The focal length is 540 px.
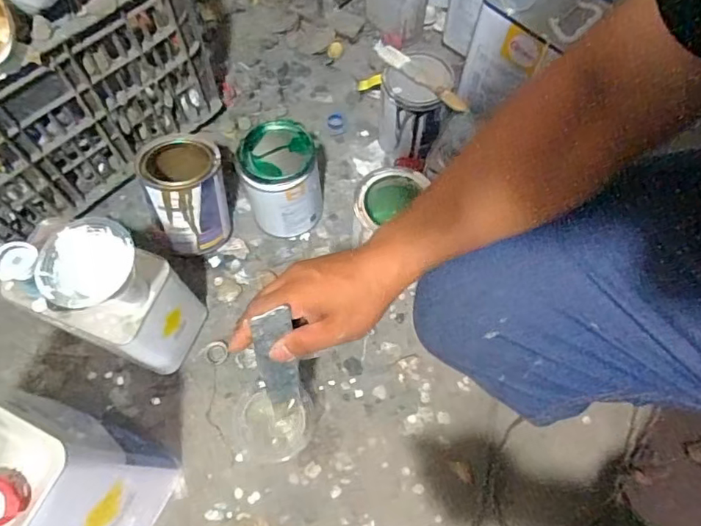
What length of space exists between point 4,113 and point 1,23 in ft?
0.32

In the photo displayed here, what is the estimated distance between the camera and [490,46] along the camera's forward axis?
2.348 ft

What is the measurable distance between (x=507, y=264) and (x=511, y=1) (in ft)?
1.26

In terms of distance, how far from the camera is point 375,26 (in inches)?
39.20

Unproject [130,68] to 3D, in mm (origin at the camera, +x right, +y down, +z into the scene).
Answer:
(-290, -256, 710)

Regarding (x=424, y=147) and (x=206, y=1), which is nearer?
(x=424, y=147)

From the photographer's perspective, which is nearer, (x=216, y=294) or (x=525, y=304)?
(x=525, y=304)

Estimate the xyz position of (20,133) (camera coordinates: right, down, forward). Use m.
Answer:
(-0.401, -0.158, 0.655)

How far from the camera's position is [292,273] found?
42.0 cm

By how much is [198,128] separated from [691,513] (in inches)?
34.23

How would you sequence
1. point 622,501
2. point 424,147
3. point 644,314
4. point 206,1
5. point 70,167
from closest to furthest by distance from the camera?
point 644,314, point 622,501, point 70,167, point 424,147, point 206,1

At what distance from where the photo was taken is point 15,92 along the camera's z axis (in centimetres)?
60.9

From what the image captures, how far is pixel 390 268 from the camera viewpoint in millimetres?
421

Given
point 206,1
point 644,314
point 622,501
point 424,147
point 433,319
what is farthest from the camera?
point 206,1

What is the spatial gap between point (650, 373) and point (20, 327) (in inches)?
30.64

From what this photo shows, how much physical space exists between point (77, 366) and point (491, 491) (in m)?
0.57

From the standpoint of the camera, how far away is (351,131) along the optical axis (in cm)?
91.6

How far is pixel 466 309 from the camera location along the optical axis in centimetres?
46.6

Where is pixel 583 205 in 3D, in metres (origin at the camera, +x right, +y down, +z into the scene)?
(0.183, -0.045, 0.422)

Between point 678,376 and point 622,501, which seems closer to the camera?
point 678,376

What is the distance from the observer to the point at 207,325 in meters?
0.75

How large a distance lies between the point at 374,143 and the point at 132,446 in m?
0.57

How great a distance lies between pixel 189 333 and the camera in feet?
2.37
